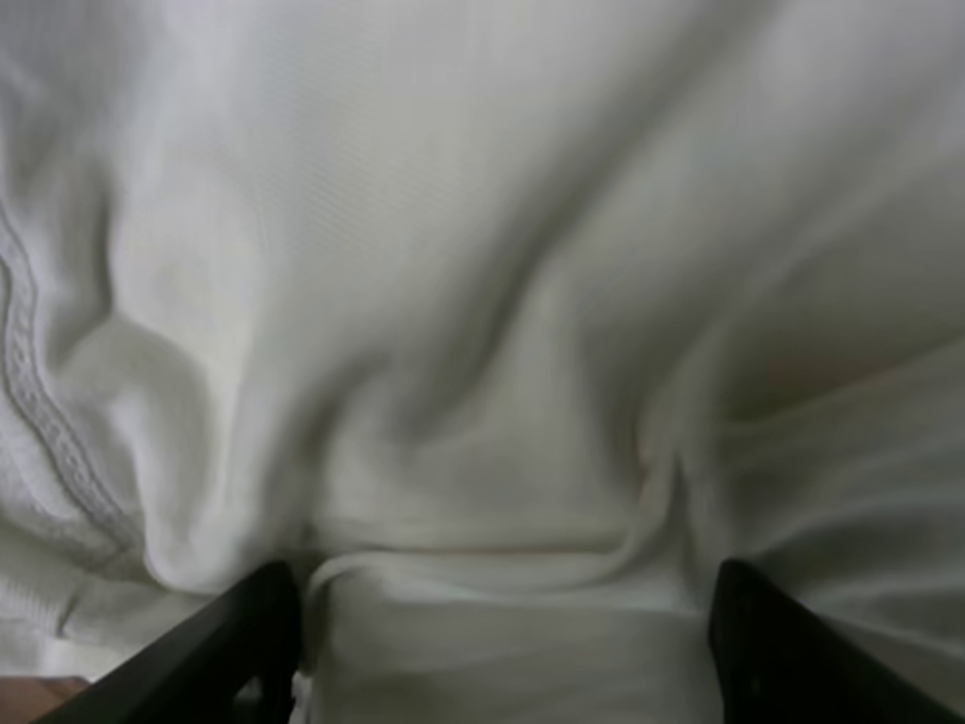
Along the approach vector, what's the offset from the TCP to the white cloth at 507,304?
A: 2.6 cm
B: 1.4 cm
B: 1.4 cm
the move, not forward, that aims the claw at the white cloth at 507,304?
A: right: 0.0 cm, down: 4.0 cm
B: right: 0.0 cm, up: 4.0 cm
B: right: 0.0 cm, up: 4.0 cm
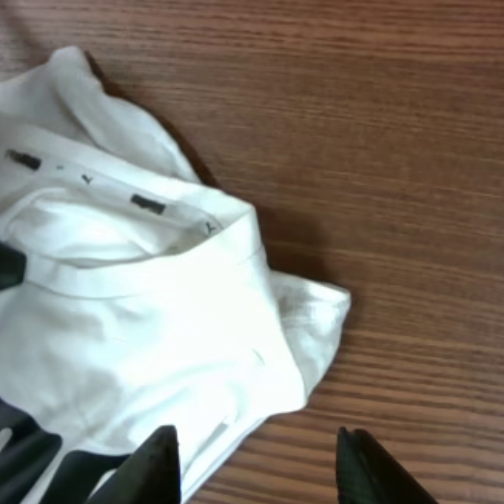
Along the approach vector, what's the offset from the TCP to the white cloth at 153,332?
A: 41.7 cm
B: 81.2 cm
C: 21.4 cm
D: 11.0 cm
D: 11.0 cm
